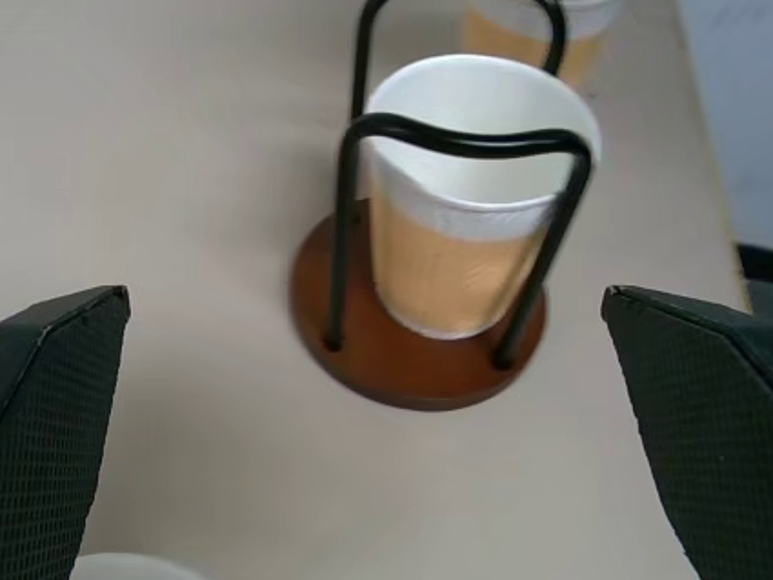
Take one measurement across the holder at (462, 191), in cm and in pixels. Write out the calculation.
Physical size ≈ 7.0 cm
Endpoints: (338, 159), (572, 221)
Size in pixels = √((572 - 338)² + (221 - 159)²) = 242 px
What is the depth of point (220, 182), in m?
0.331
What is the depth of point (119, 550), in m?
0.228
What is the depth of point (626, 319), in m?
0.098
